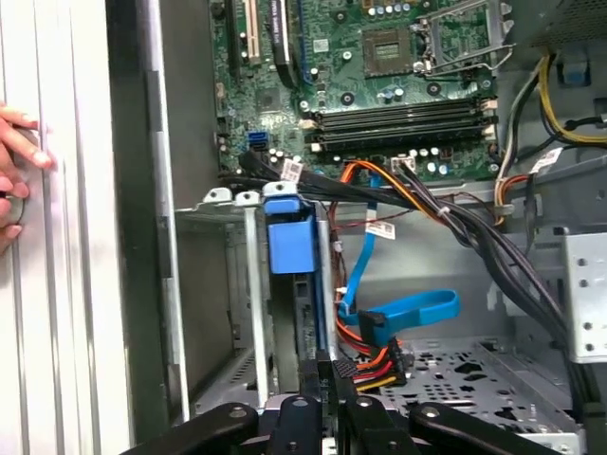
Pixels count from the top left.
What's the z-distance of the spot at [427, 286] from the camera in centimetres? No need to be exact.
35 centimeters
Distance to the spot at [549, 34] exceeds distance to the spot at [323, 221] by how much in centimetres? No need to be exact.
6 centimeters
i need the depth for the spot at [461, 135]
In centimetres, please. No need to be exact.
31 centimeters
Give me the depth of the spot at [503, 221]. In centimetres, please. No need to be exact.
29 centimeters
